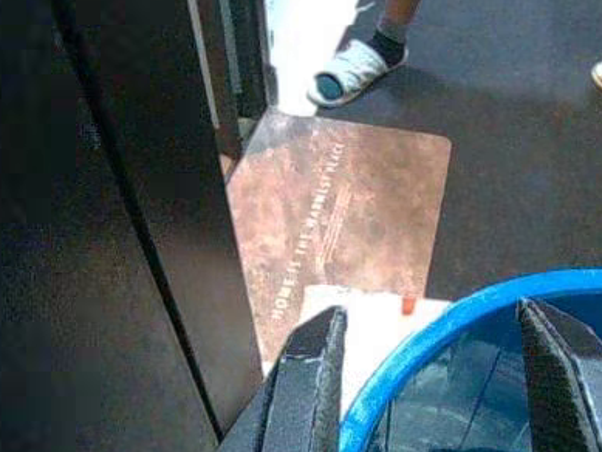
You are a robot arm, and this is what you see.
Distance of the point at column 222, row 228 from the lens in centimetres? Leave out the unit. 43.9
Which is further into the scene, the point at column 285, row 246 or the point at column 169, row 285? point at column 285, row 246
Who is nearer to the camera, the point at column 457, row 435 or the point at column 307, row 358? point at column 307, row 358
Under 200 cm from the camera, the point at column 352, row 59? yep
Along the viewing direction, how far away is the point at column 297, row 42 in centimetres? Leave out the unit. 137.3
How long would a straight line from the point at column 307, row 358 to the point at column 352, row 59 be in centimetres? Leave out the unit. 122.0
